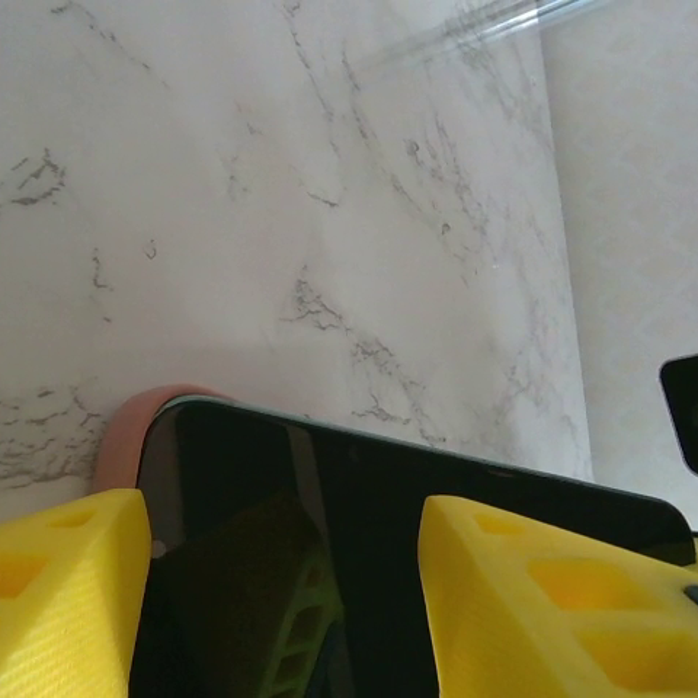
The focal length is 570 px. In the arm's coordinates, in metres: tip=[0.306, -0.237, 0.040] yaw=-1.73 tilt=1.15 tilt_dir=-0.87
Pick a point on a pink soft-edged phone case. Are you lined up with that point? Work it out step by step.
Pink soft-edged phone case: pixel (124, 439)
Where the gripper would land, going straight down: (202, 519)
Offset right in the picture ≈ -0.013 m
Offset up in the picture ≈ 0.014 m
Picture right, in the arm's axes = (cos(yaw), sin(yaw)) = (cos(-1.73), sin(-1.73)) = (-0.159, -0.987)
Picture up, in the arm's axes = (-sin(yaw), cos(yaw)) = (0.987, -0.159)
Move = offset right * picture right + offset up * picture up = -0.013 * (-0.159, -0.987) + 0.014 * (0.987, -0.159) = (0.016, 0.011) m
New position = tip + move = (0.306, -0.237) + (0.016, 0.011) = (0.322, -0.226) m
Distance to move = sqrt(0.016^2 + 0.011^2) = 0.019 m
Lined up (within 0.02 m)? 0.019 < 0.02, so yes
